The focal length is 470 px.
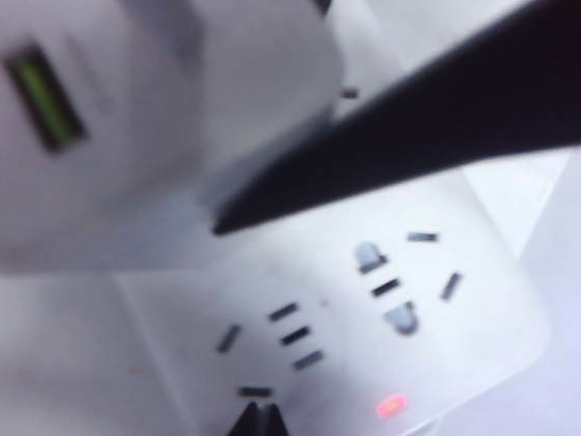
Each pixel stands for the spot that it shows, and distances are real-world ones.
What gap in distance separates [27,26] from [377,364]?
12.2 cm

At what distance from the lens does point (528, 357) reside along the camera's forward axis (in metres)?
0.144

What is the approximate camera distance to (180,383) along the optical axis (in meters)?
0.141

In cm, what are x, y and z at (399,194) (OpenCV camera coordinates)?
(3.4, -0.7, 14.6)

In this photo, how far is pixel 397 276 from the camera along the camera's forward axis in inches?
5.65

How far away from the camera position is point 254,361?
14.1cm

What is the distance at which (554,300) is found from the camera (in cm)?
14.9

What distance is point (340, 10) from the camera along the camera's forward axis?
15.8cm

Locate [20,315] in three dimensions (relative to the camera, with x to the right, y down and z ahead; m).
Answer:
(-0.084, 0.030, 0.149)

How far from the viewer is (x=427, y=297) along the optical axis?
0.469 ft

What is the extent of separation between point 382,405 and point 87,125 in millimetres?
121

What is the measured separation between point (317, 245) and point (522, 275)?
0.067 metres

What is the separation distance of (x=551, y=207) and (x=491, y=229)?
0.024m

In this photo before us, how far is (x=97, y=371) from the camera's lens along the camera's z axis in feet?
0.482

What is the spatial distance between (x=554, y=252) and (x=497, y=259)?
22 millimetres

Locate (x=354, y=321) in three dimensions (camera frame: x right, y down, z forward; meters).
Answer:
(0.019, 0.031, 0.141)

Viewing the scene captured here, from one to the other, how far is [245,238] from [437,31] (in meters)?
0.097

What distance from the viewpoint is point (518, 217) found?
15.3 centimetres
